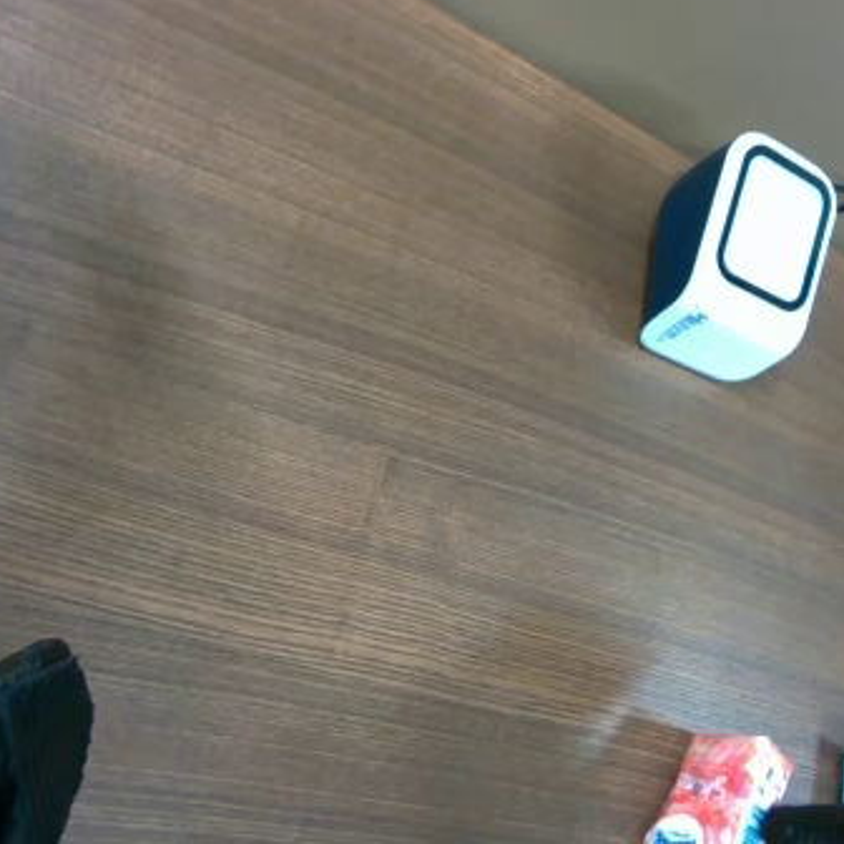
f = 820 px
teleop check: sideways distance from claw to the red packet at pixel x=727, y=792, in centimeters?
right by 11.5 centimeters

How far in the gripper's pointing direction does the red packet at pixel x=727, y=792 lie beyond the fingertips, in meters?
0.204 meters

